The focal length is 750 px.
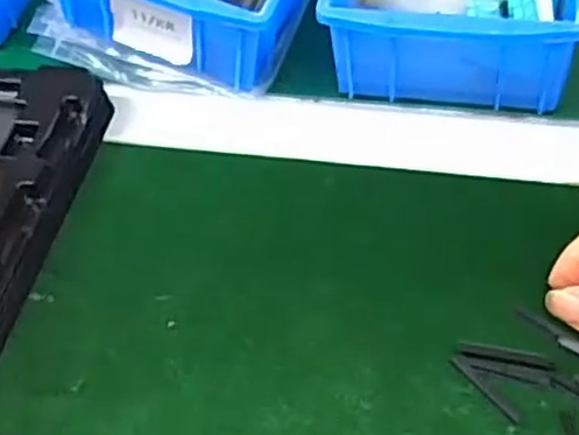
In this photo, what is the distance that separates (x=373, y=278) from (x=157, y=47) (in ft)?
0.626

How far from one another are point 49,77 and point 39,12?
0.218ft

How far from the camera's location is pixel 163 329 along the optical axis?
0.351m

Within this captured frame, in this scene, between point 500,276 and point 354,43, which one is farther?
point 354,43

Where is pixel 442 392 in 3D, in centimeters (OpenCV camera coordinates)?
(6.5, 7.4, 31.4)

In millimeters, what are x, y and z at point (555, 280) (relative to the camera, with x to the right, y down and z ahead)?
(118, 28, 328)

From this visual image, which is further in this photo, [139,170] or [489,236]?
[139,170]

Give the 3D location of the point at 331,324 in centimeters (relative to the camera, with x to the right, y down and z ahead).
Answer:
(1.9, 4.9, 34.0)

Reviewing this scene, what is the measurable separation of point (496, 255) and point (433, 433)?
91 millimetres

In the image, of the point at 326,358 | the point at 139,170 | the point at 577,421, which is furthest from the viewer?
the point at 139,170

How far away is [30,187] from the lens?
1.256ft

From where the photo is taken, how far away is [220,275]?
0.366 m

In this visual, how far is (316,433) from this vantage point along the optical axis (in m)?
0.310

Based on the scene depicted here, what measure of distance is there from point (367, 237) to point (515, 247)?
0.231ft

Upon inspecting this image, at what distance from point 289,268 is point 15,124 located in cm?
17.4

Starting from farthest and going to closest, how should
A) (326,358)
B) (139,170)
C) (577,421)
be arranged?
(139,170)
(326,358)
(577,421)

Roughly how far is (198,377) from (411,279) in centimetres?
10.7

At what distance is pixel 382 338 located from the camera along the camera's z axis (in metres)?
0.331

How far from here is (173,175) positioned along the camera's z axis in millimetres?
414

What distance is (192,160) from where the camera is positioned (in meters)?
0.418

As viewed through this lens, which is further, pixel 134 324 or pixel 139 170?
pixel 139 170

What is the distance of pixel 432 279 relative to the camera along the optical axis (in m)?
0.345

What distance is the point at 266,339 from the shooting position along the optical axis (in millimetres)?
340
